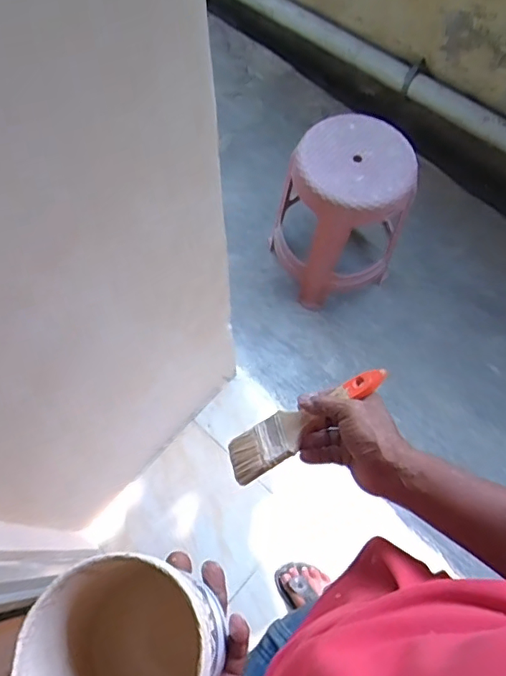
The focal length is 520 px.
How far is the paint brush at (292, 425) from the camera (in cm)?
59.2
